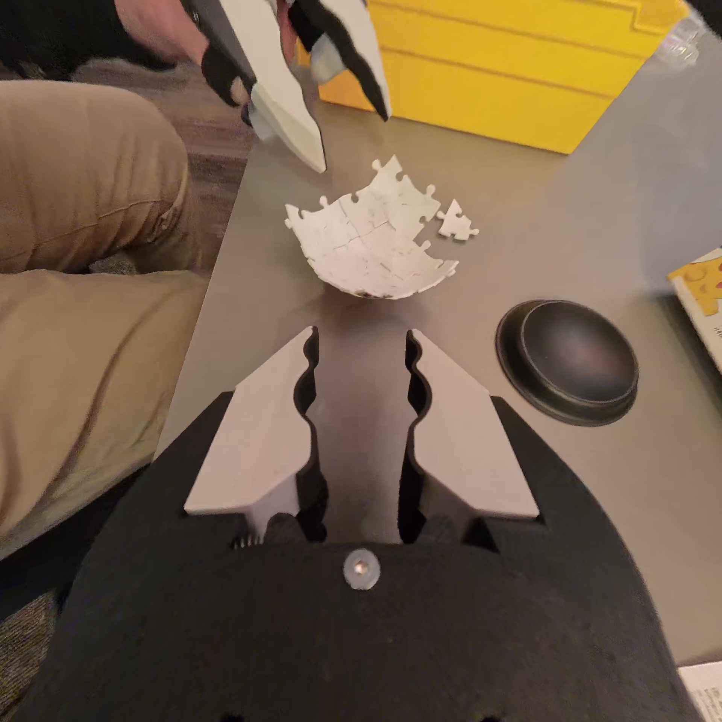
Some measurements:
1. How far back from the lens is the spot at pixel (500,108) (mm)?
I'd estimate 285 millimeters.
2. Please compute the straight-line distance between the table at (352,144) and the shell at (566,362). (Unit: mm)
~265 millimeters
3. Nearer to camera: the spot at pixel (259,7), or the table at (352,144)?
The spot at pixel (259,7) is the nearer one.
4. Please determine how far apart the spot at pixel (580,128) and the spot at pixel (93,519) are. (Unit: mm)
approx 519 millimeters
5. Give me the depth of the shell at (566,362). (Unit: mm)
I'd estimate 182 millimeters.
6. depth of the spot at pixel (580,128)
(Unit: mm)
It's 286 millimeters away.
